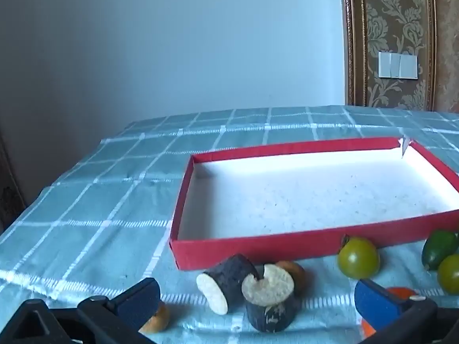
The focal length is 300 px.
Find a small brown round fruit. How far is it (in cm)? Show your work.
Location: (291, 268)
Opposite edges: (285, 261), (304, 289)
Apparent span = √((304 - 285)² + (289 - 261)²) = 34 px
Physical span ≈ 2.5 cm
Depth = focal length × physical span / apparent span = 300 × 2.5 / 34 = 22.1 cm
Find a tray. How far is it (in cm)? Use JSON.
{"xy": [280, 201], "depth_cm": 31.9}
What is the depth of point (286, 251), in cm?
23.6
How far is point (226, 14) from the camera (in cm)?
73.1
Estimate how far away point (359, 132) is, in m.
0.510
